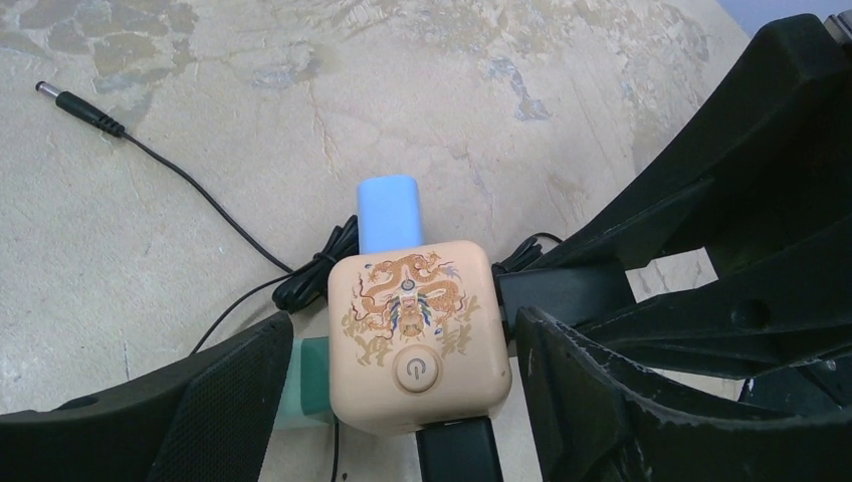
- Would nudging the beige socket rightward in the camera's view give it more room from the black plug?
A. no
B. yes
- B.
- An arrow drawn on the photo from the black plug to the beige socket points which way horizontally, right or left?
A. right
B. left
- A.
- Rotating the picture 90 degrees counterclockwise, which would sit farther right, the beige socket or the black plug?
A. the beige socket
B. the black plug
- A.
